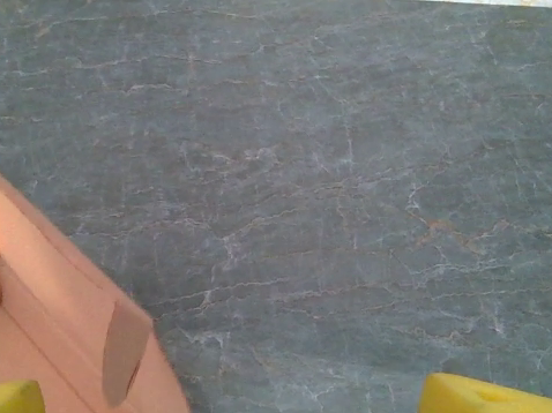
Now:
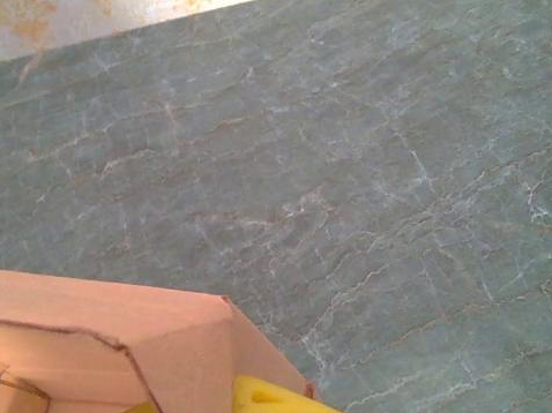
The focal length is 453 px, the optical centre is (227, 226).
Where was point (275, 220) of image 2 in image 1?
[236, 159]
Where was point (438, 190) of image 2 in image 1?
[354, 171]
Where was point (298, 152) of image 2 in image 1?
[271, 118]
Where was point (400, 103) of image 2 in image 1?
[357, 104]
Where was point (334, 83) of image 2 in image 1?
[317, 75]
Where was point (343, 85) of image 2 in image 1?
[323, 79]
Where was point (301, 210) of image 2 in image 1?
[257, 157]
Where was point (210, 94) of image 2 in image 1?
[225, 56]
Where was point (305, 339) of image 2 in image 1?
[226, 238]
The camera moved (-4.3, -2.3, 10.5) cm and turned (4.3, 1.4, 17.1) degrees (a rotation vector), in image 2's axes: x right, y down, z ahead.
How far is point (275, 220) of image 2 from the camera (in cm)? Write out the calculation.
Same point in image 1: (236, 159)
Lens distortion: small
Corrected for the turn = (236, 159) rotated by (-4.3, -1.4, -17.1) degrees = (210, 195)
Disparity in x = 210 - 275 = -65 px
Pixels from centre = 210 - 227 = -17 px
Depth = (focal length × move right - pixels from centre × move ahead) / disparity = (453 × (-4.3) - (-17) × 10.5) / (-65) = (-1947.9 - (-178.5)) / (-65) = -1769.4 / (-65) = 27.2 cm
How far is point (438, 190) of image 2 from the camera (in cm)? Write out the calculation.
Same point in image 1: (354, 171)
Lens distortion: small
Corrected for the turn = (354, 171) rotated by (-4.3, -1.4, -17.1) degrees = (325, 172)
Disparity in x = 325 - 438 = -113 px
Pixels from centre = 325 - 227 = 98 px
Depth = (focal length × move right - pixels from centre × move ahead) / disparity = (453 × (-4.3) - 98 × 10.5) / (-113) = (-1947.9 - 1029) / (-113) = -2976.9 / (-113) = 26.3 cm
